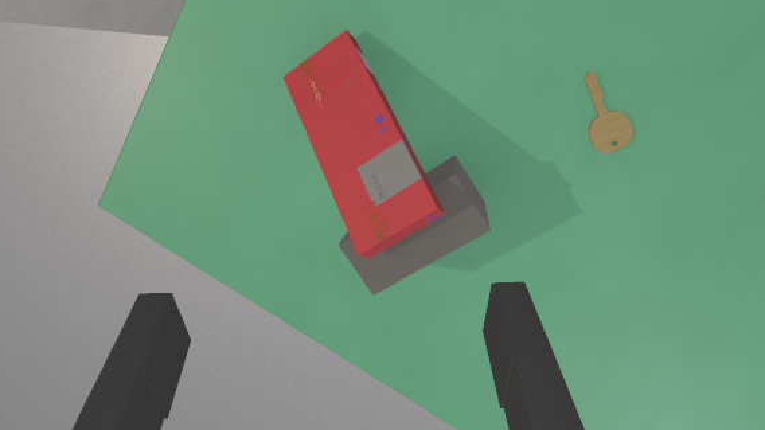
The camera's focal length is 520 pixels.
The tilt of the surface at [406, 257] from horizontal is 0°.
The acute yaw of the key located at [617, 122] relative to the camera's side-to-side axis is 65°.
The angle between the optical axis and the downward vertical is 18°.
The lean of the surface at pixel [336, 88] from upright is 57°.
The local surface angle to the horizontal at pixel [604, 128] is 0°.
